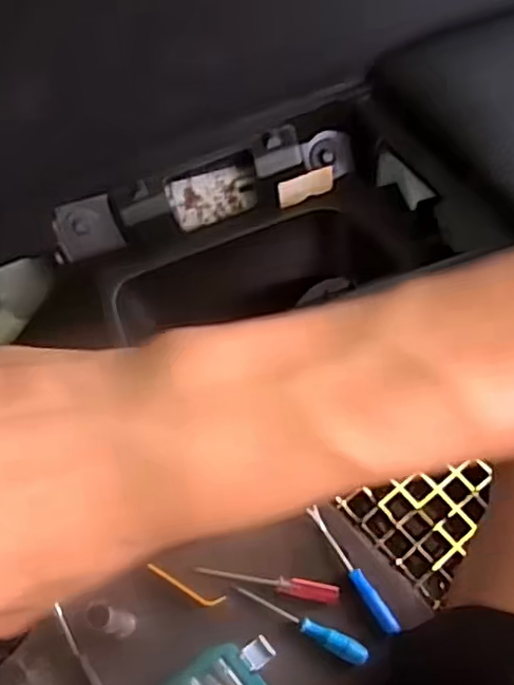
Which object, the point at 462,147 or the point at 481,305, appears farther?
the point at 462,147

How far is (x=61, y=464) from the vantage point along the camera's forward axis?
166 mm

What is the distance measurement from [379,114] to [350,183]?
0.030m

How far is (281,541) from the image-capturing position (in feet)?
2.809

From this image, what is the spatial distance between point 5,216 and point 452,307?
16.5cm

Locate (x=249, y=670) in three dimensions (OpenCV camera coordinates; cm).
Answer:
(-0.9, 41.8, 76.3)

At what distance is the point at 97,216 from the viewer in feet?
0.870

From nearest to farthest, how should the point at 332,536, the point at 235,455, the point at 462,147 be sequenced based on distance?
the point at 235,455
the point at 462,147
the point at 332,536

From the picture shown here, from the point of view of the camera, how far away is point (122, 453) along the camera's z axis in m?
0.168

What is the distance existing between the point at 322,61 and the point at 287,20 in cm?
2.0

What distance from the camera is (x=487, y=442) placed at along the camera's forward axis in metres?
0.170

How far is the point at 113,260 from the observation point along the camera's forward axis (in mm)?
270

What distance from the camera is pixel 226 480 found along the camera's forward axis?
0.550ft

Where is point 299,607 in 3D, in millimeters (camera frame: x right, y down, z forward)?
(57, 357, 824)

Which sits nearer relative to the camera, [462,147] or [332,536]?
[462,147]

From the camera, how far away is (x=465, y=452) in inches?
6.70

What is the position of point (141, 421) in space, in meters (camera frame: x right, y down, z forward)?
(-0.030, 0.022, 0.171)

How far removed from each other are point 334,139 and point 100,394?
0.157 meters

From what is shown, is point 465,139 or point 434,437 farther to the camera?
point 465,139

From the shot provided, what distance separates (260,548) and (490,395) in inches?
28.97

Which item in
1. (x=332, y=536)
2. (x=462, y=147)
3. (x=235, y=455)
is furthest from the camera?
(x=332, y=536)

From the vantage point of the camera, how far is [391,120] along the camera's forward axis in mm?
265

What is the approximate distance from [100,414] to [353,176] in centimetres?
16.3
